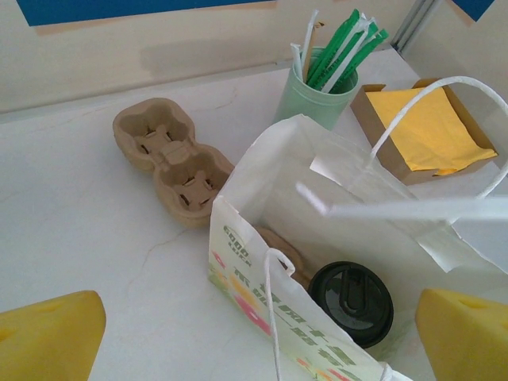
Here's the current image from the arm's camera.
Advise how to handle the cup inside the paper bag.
Keep it upright and grip it gently so that it doesn't spill or get crushed.

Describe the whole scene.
An open white paper bag with a printed floral design stands on a pale tabletop, with a black-lidded cup inside it. Behind it are a brown molded cup carrier, a green container of wrapped straws and a cardboard box holding yellow napkins or paper. Yellow gripper fingers show at the lower left and right edges.

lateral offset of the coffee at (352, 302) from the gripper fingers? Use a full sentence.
In the left-right direction, the coffee at (352, 302) is displaced from the claw by 9.7 cm right.

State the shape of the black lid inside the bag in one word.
Round

